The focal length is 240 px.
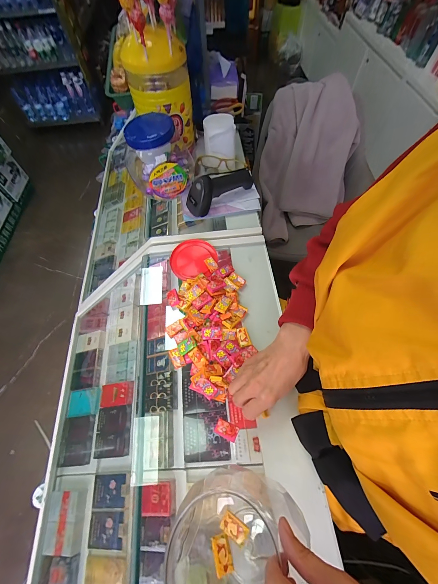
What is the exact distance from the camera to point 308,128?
0.903 meters

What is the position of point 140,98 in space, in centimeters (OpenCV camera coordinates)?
(-17.2, -42.2, 52.4)

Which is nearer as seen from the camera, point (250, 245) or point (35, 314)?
point (250, 245)

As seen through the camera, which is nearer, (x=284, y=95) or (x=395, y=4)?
(x=284, y=95)

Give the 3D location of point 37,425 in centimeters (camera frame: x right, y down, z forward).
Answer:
(-84.8, 62.3, 112.2)

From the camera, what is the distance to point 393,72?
4.144 feet

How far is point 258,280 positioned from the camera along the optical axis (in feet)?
1.632

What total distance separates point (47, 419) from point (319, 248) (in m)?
1.411

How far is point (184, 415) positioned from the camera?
0.559m

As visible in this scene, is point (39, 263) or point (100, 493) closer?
point (100, 493)

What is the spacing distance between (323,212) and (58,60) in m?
2.308

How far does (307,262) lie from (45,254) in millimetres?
1756

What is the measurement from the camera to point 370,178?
1.045 meters

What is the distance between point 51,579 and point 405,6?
2.485 metres

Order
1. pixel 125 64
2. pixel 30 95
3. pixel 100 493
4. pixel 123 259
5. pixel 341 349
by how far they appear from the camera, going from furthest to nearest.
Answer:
1. pixel 30 95
2. pixel 123 259
3. pixel 100 493
4. pixel 125 64
5. pixel 341 349

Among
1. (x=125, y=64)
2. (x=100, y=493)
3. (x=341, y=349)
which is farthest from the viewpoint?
(x=100, y=493)

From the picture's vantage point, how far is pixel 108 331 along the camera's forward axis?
0.725 meters

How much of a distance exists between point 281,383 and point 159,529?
0.430m

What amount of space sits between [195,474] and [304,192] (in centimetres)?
107.6

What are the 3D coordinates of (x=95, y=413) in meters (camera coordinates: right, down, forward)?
(-0.325, 0.320, 0.633)

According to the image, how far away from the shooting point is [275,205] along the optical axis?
107.8cm

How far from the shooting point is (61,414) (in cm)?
65.7

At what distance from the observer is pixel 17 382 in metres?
1.215
